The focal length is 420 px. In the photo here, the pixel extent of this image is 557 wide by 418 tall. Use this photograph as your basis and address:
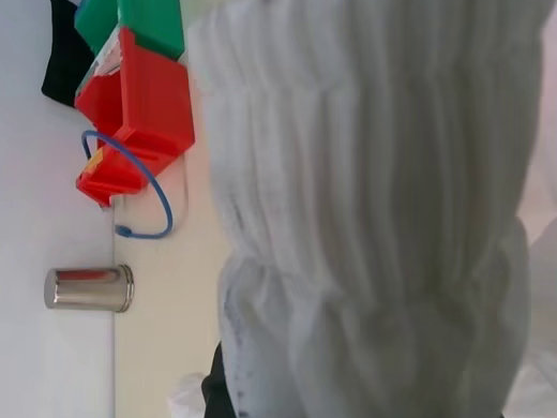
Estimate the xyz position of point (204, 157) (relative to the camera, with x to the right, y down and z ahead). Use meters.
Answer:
(-0.077, -0.054, 0.443)

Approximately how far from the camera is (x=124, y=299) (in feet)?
1.74

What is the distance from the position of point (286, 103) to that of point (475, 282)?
4.0cm

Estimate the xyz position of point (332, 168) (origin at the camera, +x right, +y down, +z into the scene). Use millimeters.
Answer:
(8, -6, 60)

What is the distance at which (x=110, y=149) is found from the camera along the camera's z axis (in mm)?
422

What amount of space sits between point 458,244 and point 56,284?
513mm

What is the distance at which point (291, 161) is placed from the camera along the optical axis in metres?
0.06

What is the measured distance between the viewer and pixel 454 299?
63 mm

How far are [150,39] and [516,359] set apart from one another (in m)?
0.48

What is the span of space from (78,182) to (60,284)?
119mm

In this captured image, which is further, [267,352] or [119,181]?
[119,181]

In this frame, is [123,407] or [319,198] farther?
[123,407]

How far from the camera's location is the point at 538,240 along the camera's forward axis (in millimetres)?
181

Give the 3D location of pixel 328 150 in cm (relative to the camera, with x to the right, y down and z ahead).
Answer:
(0.7, -0.8, 6.0)

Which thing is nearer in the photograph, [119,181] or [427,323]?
[427,323]

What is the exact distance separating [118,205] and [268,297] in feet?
1.85

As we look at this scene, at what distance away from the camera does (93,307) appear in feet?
1.68

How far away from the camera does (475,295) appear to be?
0.06 m

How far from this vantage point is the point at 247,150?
0.07m

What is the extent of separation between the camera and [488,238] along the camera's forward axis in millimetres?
64

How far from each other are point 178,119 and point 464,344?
42.6cm
